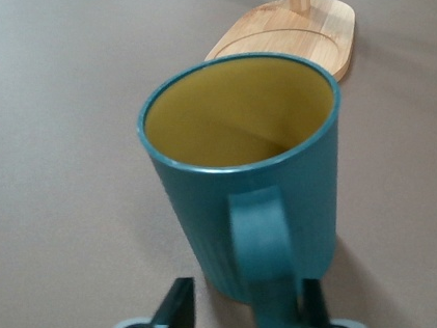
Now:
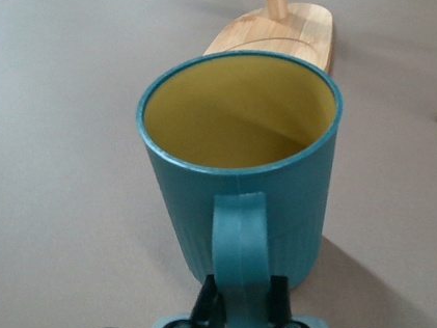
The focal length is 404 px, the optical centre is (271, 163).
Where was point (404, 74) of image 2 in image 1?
[426, 75]
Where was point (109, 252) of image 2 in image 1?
[110, 228]
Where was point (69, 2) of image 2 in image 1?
out of view
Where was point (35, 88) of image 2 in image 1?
[44, 58]
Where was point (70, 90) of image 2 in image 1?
[79, 63]
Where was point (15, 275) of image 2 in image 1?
[9, 243]
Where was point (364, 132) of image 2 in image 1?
[384, 129]
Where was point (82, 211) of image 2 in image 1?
[84, 183]
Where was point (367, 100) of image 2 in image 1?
[388, 98]
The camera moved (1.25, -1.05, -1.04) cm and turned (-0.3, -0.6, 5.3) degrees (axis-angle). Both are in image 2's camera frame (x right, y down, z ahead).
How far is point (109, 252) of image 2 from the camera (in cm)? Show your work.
Same point in image 1: (110, 228)
Lens distortion: small
Without the rotation = (110, 228) rotated by (0.3, 0.6, -5.3) degrees = (122, 240)
Parallax in x = 122 − 109 = 13 px
Pixels from centre = 122 − 271 = -149 px
Depth = (focal length × move right − pixels from centre × move ahead) / parallax = (404 × 1.25 − (-149) × (-1.04)) / 13 = (505 − 154.96) / 13 = 350.04 / 13 = 26.9 cm
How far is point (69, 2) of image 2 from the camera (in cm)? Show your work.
Same point in image 1: out of view, so can't triangulate
Estimated depth ≈ 73.8 cm
